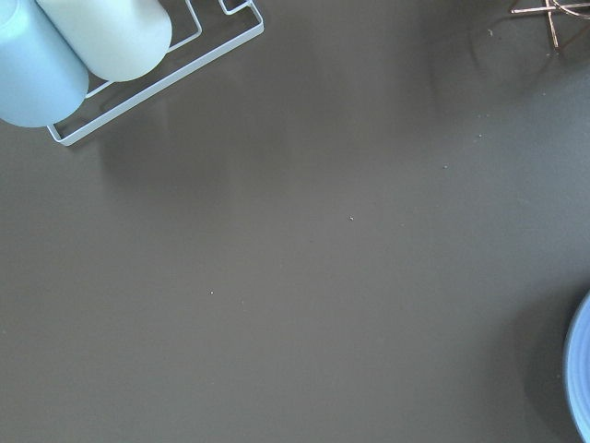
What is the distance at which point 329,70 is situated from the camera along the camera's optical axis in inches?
16.49

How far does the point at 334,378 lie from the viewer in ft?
1.278

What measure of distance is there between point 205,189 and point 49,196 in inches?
5.82

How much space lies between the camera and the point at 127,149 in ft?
1.348

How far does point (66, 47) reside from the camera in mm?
308

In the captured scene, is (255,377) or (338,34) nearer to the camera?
(255,377)

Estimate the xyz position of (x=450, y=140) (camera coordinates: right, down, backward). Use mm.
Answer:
(149, -80, -412)

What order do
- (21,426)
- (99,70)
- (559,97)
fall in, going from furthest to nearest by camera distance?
(559,97) > (21,426) > (99,70)

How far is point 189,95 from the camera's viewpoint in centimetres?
41.6

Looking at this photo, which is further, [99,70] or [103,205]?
[103,205]

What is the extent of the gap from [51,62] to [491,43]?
0.389 meters

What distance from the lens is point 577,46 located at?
42.1 centimetres

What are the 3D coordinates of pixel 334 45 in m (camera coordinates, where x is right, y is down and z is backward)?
(0.038, -0.175, -0.421)

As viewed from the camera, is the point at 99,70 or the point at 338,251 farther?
the point at 338,251

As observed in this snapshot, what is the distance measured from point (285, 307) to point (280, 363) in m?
0.050

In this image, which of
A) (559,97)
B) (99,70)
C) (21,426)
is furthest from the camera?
(559,97)

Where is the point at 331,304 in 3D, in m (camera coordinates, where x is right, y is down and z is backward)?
(0.033, 0.074, -0.396)

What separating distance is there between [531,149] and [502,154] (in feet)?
0.093

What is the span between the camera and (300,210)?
1.329 feet

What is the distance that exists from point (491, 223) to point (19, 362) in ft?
1.493

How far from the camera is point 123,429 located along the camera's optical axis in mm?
385

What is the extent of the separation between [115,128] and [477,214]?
354mm

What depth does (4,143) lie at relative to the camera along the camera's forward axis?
1.348 ft
